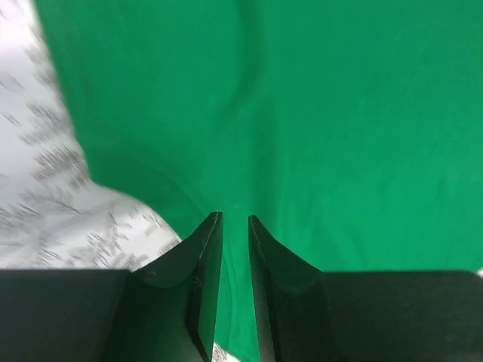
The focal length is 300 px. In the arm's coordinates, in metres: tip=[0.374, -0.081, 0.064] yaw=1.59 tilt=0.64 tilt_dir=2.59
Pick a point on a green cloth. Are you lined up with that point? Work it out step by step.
Green cloth: pixel (324, 118)
Where the gripper would land if lowered vertically: (204, 186)
Offset right in the picture ≈ 0.088 m
Offset up in the picture ≈ 0.040 m
Picture right, in the arm's axes = (cos(yaw), sin(yaw)) = (cos(1.59), sin(1.59)) = (-0.019, 1.000)
Picture up, in the arm's axes = (-sin(yaw), cos(yaw)) = (-1.000, -0.019)
Move = offset right * picture right + offset up * picture up = 0.088 * (-0.019, 1.000) + 0.040 * (-1.000, -0.019) = (-0.042, 0.087) m
Goal = tip + move = (0.374, -0.081) + (-0.042, 0.087) = (0.332, 0.006) m
Distance to move = sqrt((-0.042)^2 + 0.087^2) = 0.097 m
Lined up (within 0.02 m)? 0.097 >= 0.02, so no
